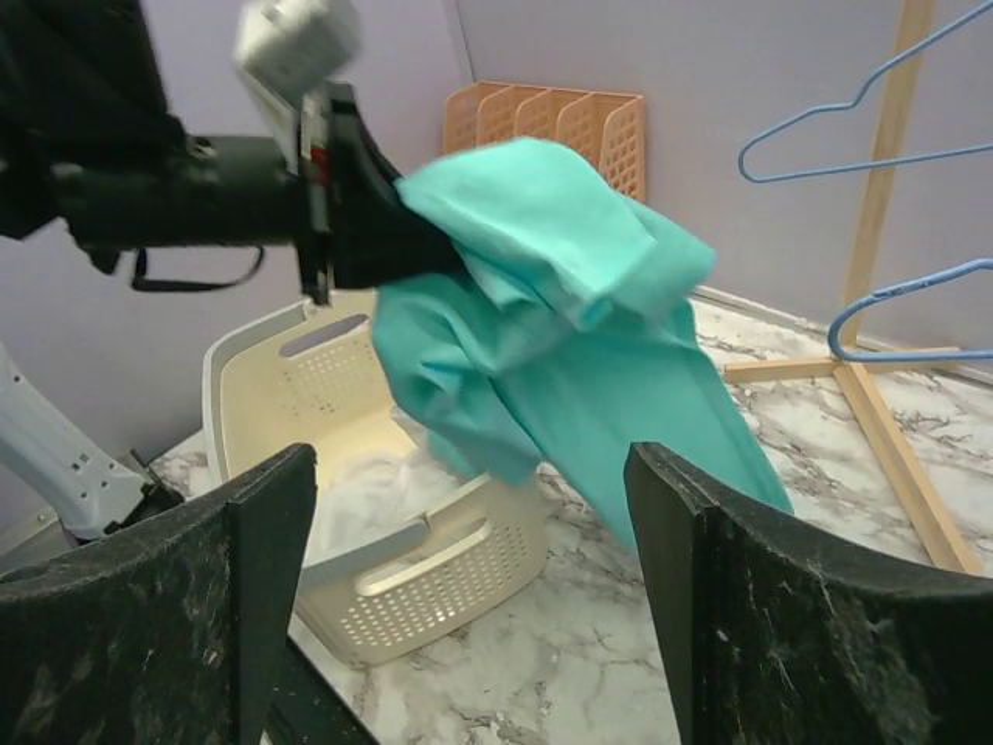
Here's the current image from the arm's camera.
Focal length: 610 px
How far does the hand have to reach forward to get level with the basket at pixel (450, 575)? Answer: 11.8 cm
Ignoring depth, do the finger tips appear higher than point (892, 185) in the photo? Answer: no
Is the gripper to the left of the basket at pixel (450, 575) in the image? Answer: no
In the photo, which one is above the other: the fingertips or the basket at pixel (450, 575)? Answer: the fingertips
